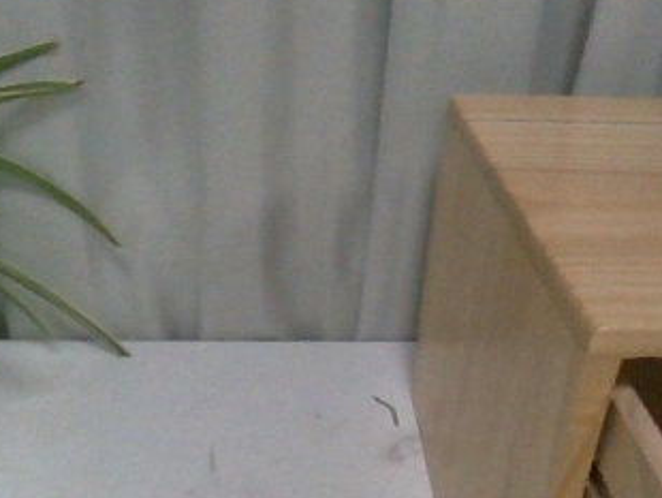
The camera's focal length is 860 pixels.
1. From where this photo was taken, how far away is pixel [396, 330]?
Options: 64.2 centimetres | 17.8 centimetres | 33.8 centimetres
64.2 centimetres
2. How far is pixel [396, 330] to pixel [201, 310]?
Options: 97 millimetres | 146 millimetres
146 millimetres
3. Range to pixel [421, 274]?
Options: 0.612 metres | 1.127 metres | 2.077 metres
0.612 metres
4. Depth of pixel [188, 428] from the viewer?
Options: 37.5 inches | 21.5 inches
21.5 inches
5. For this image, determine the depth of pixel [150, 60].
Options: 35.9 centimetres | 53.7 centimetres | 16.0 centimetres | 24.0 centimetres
53.7 centimetres
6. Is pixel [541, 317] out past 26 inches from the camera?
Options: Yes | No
No
